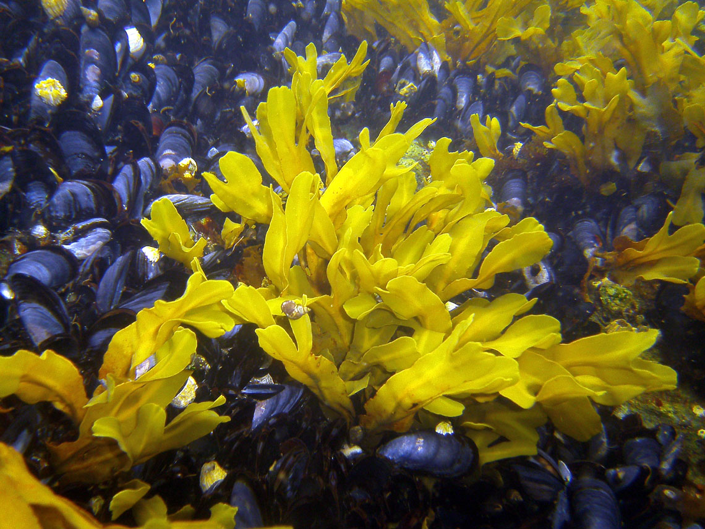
Query: Looking at the mussel shell located at (431, 453), how wide is it? Answer in cm. Leave out the unit.
Result: 2.2
Query: wondering how long the mussel shell located at (431, 453) is
Answer in cm. Leave out the unit.
Result: 5.0
Query: Check the length of the curled seaweed blade located at (438, 382). Answer in cm. Leave out the unit.
Result: 7.7
